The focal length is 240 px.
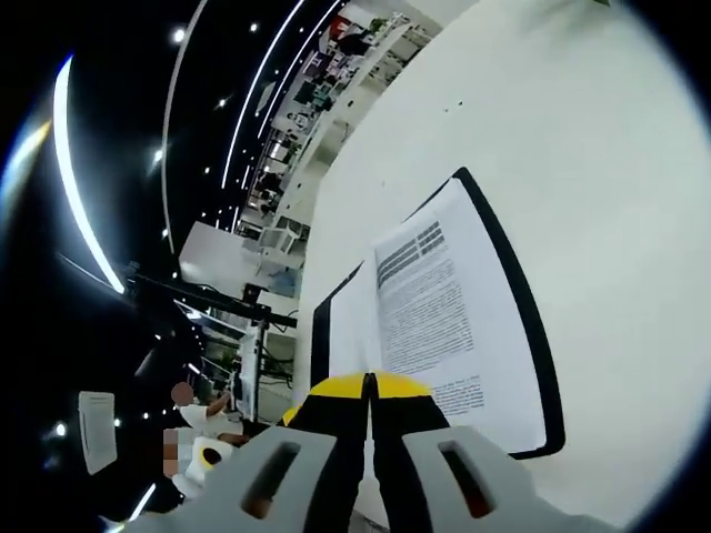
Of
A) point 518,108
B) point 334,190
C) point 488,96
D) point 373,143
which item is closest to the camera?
point 518,108

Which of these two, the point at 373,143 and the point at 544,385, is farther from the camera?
the point at 373,143

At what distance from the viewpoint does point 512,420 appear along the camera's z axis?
0.398 feet

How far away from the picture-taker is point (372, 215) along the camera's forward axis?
1.515 ft

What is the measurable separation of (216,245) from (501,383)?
4933mm

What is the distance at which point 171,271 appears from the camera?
3.547 metres

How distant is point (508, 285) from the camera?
17.3 cm

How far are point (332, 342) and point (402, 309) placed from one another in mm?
219

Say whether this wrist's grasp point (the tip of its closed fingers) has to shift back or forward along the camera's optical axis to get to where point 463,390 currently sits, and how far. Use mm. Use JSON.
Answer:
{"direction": "forward", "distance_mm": 46}

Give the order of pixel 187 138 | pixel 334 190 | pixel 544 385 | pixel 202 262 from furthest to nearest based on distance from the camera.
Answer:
pixel 202 262, pixel 187 138, pixel 334 190, pixel 544 385

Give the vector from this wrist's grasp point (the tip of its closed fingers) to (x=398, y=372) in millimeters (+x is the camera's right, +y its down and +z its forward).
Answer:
(35, 56, 129)

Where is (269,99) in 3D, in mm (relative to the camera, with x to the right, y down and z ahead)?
(-2475, -4470, 4495)

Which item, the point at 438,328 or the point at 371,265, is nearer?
the point at 438,328

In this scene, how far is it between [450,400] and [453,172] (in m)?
0.273

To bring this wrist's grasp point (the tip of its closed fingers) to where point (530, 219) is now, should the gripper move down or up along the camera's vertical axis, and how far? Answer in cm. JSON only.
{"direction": "up", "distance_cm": 10.9}

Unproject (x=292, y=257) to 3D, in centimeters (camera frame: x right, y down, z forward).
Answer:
(-110.8, -22.5, 348.7)

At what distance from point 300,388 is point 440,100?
0.740 metres

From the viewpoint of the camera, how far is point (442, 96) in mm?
353

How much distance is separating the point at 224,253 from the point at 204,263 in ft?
1.506

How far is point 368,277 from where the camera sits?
0.385 meters

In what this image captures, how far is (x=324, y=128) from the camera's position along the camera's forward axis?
2.205 metres

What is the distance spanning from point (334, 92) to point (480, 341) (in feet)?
14.423

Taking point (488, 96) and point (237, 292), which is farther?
point (237, 292)

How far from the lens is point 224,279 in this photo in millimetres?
3914

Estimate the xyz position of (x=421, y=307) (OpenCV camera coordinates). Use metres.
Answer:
(0.064, 0.040, 0.256)

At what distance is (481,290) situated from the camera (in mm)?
195

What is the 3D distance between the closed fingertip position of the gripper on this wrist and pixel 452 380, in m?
0.104
